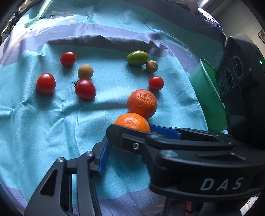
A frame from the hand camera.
> Compare the green fruit @ (137, 57) with the surface at (107, 92): which one is closer to the camera? Tell me briefly.
The surface at (107, 92) is nearer the lens.
> Distance of the green bowl @ (208, 93) from the lens (mm)? Tell me briefly.
It's 149 mm away.
> Tell me how far into the scene the surface at (117, 69) sits, measured from the camera. Give it in mm. Tell me briefly.
The surface at (117, 69) sits about 177 mm away.
